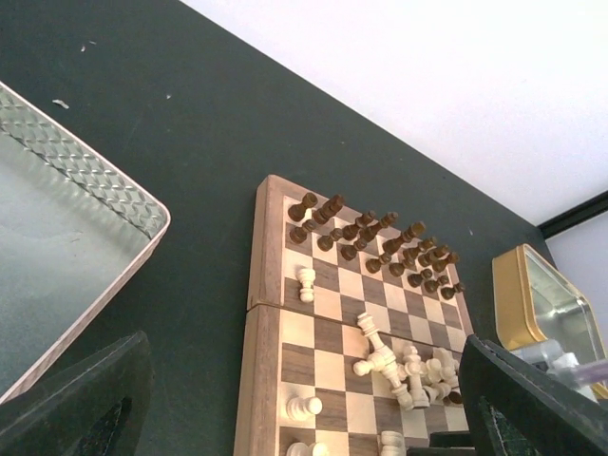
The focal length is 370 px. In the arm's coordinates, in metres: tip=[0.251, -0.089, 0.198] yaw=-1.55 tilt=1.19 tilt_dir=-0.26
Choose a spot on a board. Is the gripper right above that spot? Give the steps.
Board: at (302, 355)
Spot straight below the gripper: (127, 445)
Offset right in the picture ≈ 0.108 m
Offset up in the picture ≈ 0.071 m
Picture right, in the arm's axes = (cos(yaw), sin(yaw)) = (cos(-1.55), sin(-1.55)) = (0.021, -1.000)
Picture up, in the arm's axes = (-sin(yaw), cos(yaw)) = (1.000, 0.021)
Move = offset right * picture right + offset up * picture up = 0.108 * (0.021, -1.000) + 0.071 * (1.000, 0.021) = (0.073, -0.107) m
Target = tip + move = (0.251, -0.089) + (0.073, -0.107) = (0.324, -0.196) m
Distance to move = sqrt(0.073^2 + (-0.107)^2) = 0.130 m
Lined up (within 0.02 m)? 0.130 >= 0.02, so no
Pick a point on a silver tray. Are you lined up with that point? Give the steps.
Silver tray: at (81, 227)
Spot straight below the gripper: (127, 445)
Offset right in the picture ≈ -0.072 m
Offset up in the picture ≈ 0.133 m
Picture right, in the arm's axes = (cos(yaw), sin(yaw)) = (cos(-1.55), sin(-1.55)) = (0.021, -1.000)
Picture up, in the arm's axes = (-sin(yaw), cos(yaw)) = (1.000, 0.021)
Move = offset right * picture right + offset up * picture up = -0.072 * (0.021, -1.000) + 0.133 * (1.000, 0.021) = (0.131, 0.075) m
Target = tip + move = (0.251, -0.089) + (0.131, 0.075) = (0.382, -0.014) m
Distance to move = sqrt(0.131^2 + 0.075^2) = 0.151 m
Lined up (within 0.02 m)? 0.151 >= 0.02, so no
